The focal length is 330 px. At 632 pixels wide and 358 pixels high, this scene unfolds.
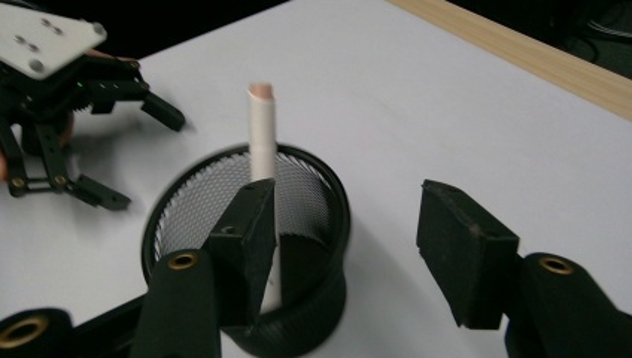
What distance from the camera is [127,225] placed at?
0.26 m

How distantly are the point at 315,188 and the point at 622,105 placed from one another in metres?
0.33

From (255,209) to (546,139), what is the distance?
290 mm

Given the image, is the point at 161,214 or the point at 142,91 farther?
the point at 142,91

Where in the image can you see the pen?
(263, 134)

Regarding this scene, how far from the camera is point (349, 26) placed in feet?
1.33

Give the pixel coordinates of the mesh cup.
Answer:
(298,194)

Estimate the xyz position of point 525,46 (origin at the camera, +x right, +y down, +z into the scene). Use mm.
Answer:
(240, -150, 367)

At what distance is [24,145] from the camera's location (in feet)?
0.79

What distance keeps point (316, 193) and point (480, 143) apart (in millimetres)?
179

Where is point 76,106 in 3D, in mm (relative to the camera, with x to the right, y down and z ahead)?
(-190, -57, 256)

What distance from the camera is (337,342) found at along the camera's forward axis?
19.6cm

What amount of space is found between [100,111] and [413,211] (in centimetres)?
29.2

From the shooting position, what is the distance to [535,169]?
0.850ft

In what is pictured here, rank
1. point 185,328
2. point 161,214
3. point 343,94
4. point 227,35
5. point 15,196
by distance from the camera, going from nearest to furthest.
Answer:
point 185,328
point 161,214
point 15,196
point 343,94
point 227,35

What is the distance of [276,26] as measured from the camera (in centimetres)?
42.1

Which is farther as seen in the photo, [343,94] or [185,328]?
[343,94]

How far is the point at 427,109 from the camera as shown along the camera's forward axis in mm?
308

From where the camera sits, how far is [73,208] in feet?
0.89
